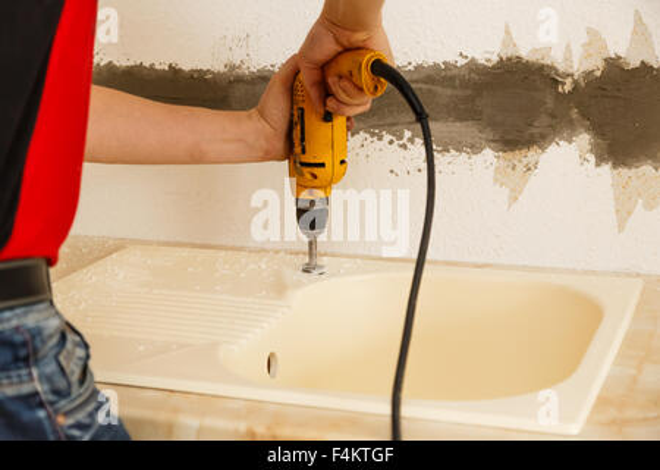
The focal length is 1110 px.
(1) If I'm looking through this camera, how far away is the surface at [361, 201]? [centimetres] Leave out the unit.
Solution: 172.3
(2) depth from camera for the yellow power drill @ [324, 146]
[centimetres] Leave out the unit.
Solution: 150.5
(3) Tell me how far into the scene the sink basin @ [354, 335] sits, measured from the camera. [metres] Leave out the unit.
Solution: 1.624
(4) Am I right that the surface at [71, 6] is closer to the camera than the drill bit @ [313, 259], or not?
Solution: Yes.
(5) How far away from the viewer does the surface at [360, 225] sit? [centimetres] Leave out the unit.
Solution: 173.6
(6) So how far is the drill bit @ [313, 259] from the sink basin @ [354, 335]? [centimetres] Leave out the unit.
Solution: 12.7
